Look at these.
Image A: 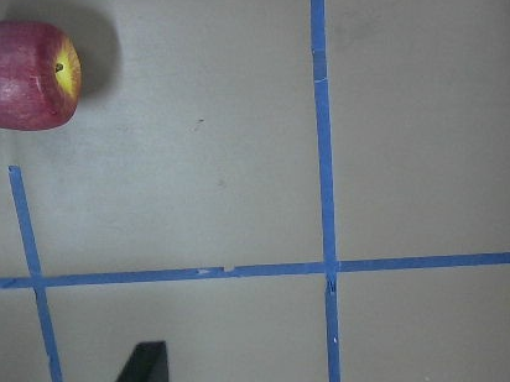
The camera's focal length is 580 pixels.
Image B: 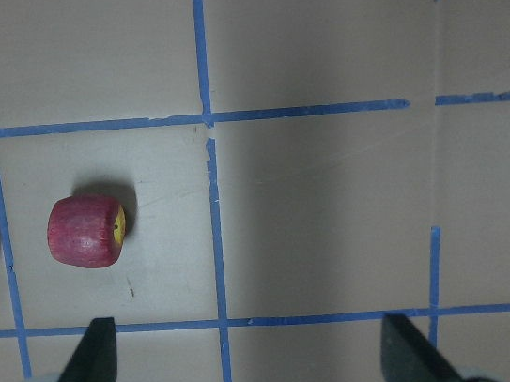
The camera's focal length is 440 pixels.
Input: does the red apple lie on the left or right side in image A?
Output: Left.
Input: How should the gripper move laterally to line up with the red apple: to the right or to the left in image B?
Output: Left.
